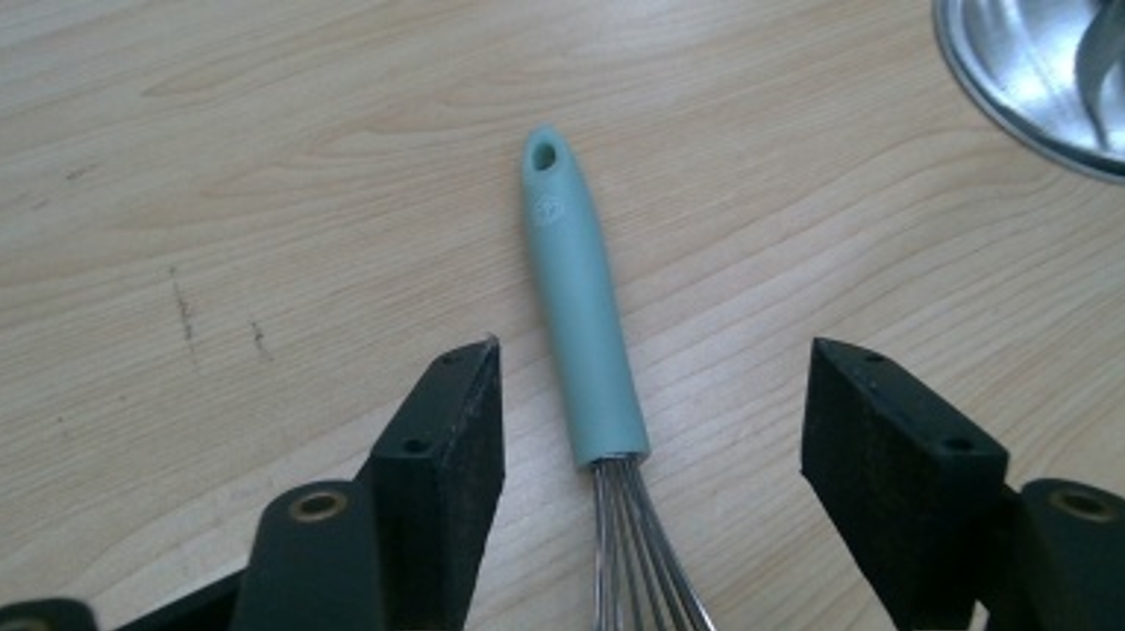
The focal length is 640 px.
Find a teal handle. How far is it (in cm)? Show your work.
Pixel: (559, 212)
Edge pixels: (544, 302), (613, 287)
Span in the image = √((613 - 544)² + (302 - 287)²) = 71 px
Real span ≈ 2.1 cm
Depth = focal length × real span / span in the image = 640 × 2.1 / 71 = 18.9 cm
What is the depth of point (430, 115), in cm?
24.2
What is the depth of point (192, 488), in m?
0.191
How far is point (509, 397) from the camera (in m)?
0.204
